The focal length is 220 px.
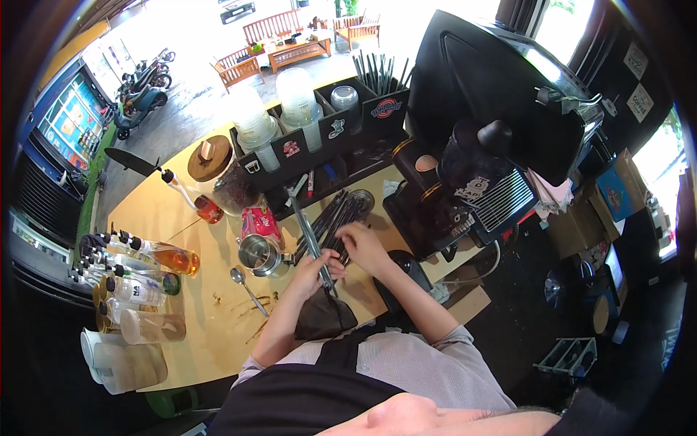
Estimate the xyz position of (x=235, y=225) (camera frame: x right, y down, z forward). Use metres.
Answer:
(-0.346, 0.003, 0.591)

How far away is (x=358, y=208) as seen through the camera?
0.575 m

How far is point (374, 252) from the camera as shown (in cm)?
43.3

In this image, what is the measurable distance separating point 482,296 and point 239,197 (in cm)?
132.6

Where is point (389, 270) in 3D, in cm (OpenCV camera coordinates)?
(7.0, 8.8, 42.1)

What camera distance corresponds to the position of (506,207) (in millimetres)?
493

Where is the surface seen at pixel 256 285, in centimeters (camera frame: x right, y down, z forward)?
(-25.0, 15.7, 52.6)

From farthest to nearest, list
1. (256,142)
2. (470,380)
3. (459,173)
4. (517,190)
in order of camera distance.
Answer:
(517,190) > (256,142) > (459,173) > (470,380)

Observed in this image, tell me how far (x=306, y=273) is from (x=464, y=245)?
0.402 m

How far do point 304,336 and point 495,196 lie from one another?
0.601 metres

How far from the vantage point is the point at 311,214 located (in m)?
0.587

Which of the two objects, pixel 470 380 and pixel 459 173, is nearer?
pixel 470 380

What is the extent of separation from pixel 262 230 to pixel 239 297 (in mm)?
198

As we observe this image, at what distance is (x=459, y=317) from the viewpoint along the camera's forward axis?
114.6 centimetres

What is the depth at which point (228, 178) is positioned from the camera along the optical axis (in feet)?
1.737

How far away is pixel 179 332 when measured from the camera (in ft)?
1.476

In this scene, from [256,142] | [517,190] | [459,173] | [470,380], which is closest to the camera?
[470,380]

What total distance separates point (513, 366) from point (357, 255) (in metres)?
1.733

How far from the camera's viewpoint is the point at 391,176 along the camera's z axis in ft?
2.051

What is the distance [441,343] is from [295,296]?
1.017ft

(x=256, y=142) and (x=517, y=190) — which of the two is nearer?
(x=256, y=142)

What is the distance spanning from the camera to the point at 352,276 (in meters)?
0.539
